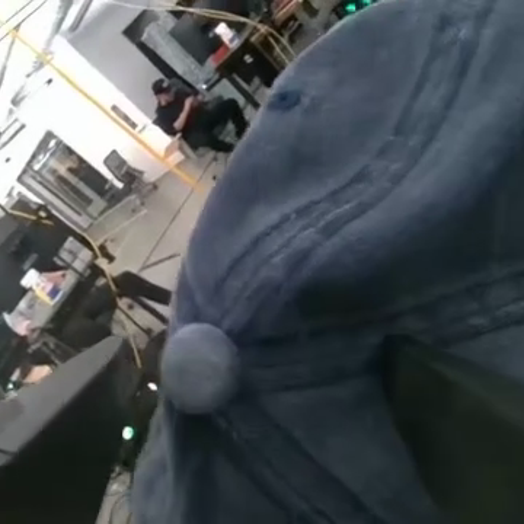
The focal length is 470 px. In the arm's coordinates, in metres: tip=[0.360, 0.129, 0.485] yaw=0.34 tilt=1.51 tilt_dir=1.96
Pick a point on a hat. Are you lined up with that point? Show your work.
Hat: pixel (438, 210)
Where the gripper would land if it went straight down: (251, 349)
Error right in the picture ≈ 0.050 m
Error up in the picture ≈ -0.004 m
Picture right, in the arm's axes = (cos(yaw), sin(yaw)) = (cos(0.34), sin(0.34)) = (0.943, 0.333)
Picture up, in the arm's axes = (-sin(yaw), cos(yaw)) = (-0.333, 0.943)
Move = error right × picture right + error up × picture up = 0.050 × (0.943, 0.333) + (-0.004) × (-0.333, 0.943) = (0.048, 0.013) m
Target = tip + move = (0.360, 0.129) + (0.048, 0.013) = (0.408, 0.142) m
Distance to move = √(0.048² + 0.013²) = 0.050 m
Lined up (within 0.02 m)? 0.050 ≥ 0.02, so no
